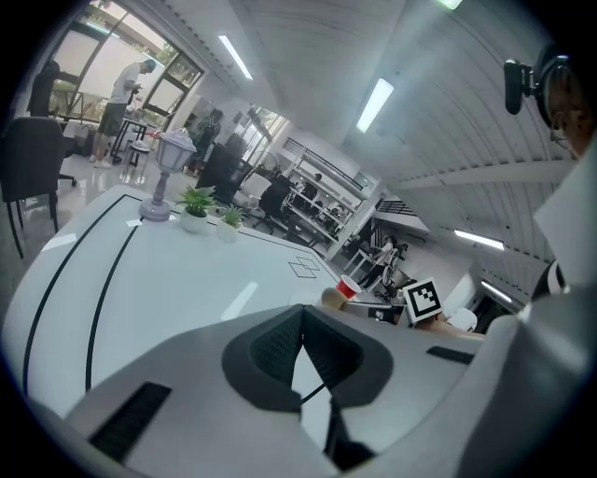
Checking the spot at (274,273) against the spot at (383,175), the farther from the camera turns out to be the spot at (383,175).
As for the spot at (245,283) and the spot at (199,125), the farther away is the spot at (199,125).
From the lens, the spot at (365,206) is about 3.47 meters away.
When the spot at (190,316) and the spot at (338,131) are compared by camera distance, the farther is the spot at (338,131).
